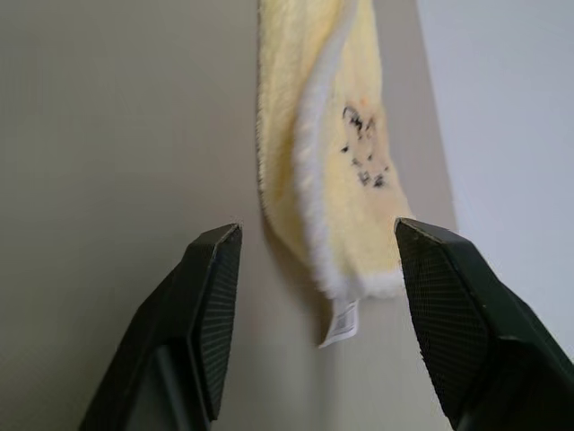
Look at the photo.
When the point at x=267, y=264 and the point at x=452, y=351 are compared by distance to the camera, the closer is the point at x=452, y=351.
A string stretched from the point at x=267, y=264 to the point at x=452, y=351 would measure 2.4 inches.
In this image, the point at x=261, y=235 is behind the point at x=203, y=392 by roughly 2.0 inches.
